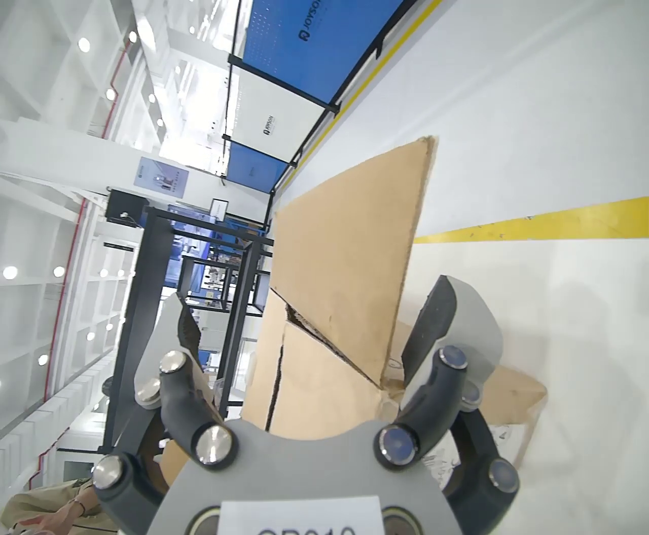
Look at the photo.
(1) How far away does the point at (478, 213) sit from the point where this was shot? Answer in feet.
Solution: Around 2.9 ft.
(2) From where the camera stands, is the point at (106, 174) or the point at (432, 336) closer?
Solution: Going with the point at (432, 336).
(3) I'd like to know the distance between the point at (415, 59) and the point at (372, 24). Answer in feet.
Solution: Straight line: 1.9 ft.
